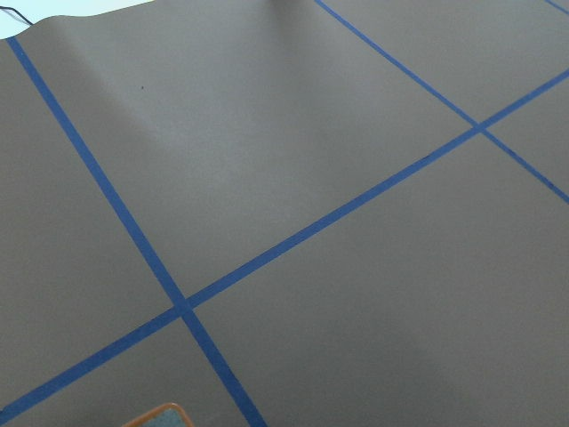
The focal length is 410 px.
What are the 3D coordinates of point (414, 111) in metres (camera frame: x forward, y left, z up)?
(0.498, -0.157, 0.125)

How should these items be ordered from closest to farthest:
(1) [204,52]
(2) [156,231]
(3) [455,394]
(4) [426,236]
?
(3) [455,394]
(2) [156,231]
(4) [426,236]
(1) [204,52]

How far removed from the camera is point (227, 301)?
334 millimetres

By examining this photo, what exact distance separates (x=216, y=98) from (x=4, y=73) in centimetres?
22.6

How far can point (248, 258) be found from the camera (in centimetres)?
35.8

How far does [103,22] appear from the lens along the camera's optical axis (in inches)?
20.13

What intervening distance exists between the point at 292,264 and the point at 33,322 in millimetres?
204

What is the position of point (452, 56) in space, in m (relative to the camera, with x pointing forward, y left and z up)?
(0.577, -0.236, 0.222)

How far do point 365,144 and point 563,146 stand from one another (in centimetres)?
25.4

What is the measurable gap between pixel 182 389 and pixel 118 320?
2.84 inches

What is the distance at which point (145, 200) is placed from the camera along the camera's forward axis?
377 millimetres

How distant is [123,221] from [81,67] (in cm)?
21.6

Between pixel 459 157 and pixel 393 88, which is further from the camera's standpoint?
pixel 393 88

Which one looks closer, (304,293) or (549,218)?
(304,293)

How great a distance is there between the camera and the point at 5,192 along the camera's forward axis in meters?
0.361

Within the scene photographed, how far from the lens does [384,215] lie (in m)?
0.405

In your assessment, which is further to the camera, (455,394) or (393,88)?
(393,88)

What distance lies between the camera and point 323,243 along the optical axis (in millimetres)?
377

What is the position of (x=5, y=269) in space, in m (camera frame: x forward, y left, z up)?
(0.323, 0.219, -0.042)

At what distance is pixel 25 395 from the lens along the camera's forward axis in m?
0.277

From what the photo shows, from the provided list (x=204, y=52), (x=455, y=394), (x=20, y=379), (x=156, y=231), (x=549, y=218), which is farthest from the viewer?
(x=204, y=52)

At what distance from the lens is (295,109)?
0.472 metres

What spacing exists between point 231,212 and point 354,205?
0.395 ft
